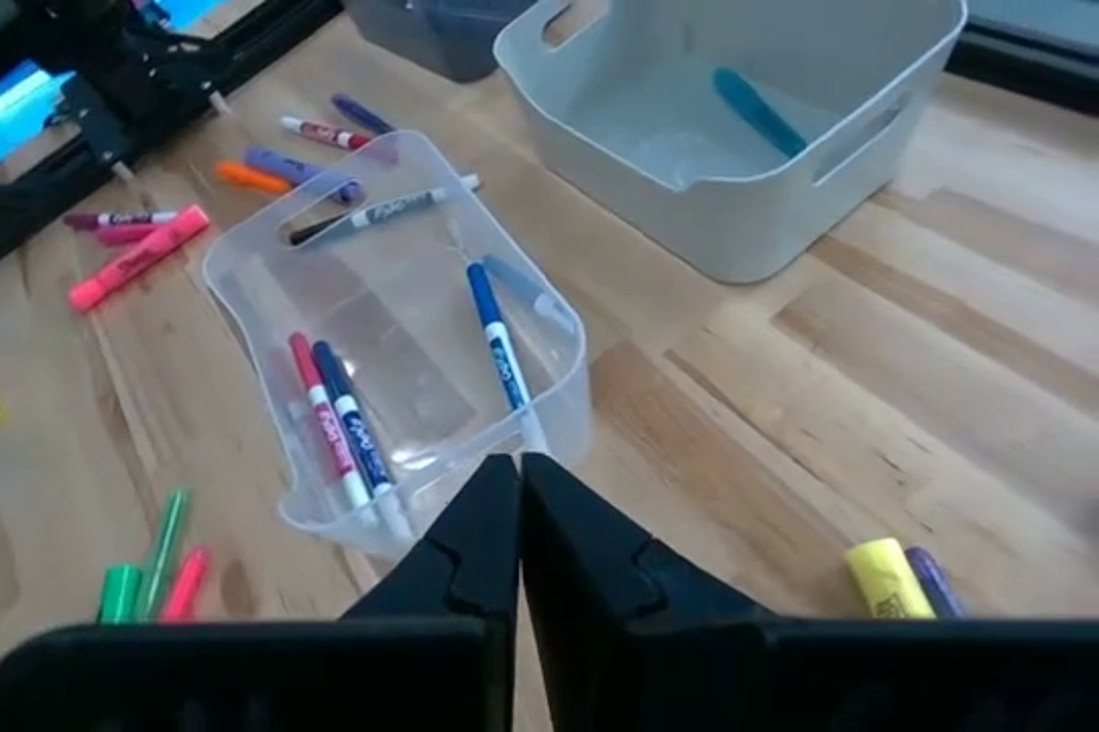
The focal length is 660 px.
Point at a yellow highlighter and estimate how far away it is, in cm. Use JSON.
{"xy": [880, 566], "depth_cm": 23.8}
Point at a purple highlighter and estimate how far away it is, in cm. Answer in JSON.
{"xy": [265, 159], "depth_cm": 51.6}
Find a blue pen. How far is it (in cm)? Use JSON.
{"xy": [485, 303], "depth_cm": 36.3}
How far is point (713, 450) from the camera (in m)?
0.29
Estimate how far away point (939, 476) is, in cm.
25.9
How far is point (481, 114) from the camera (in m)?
0.48
